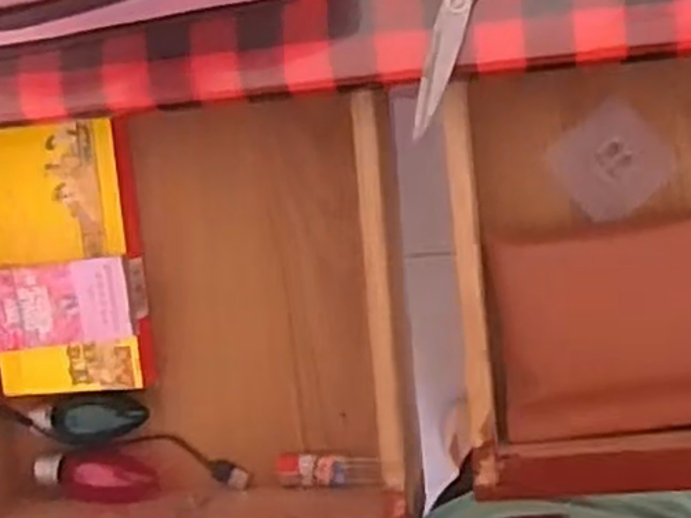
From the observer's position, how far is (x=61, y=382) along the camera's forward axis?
603 millimetres

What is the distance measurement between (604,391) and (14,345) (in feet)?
1.231

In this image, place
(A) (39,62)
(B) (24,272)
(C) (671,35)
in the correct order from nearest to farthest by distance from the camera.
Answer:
(C) (671,35), (A) (39,62), (B) (24,272)

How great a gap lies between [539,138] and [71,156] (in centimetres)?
30.1

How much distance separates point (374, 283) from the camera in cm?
52.3

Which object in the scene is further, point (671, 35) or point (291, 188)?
point (291, 188)

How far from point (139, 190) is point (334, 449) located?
0.218 m

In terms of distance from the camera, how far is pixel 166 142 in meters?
0.600

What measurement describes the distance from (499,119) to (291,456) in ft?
0.865

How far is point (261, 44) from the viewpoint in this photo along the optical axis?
46.4 centimetres

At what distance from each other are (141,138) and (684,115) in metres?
0.350

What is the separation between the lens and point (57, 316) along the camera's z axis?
589mm

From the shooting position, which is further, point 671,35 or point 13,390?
point 13,390

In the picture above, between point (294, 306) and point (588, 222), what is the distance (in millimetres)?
202

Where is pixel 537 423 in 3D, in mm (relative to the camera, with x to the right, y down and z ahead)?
(114, 98, 530)

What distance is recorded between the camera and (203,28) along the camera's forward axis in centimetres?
46.4

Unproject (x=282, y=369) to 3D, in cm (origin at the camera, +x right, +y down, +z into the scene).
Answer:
(-4.3, 7.6, 61.3)

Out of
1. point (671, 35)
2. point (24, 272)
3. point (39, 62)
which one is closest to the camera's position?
point (671, 35)

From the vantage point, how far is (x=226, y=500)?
2.017 feet

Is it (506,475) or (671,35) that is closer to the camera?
(671,35)

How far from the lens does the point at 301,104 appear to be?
1.925 ft

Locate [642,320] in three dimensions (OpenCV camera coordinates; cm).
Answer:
(17.7, 3.7, 52.8)

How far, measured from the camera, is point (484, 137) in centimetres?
56.4
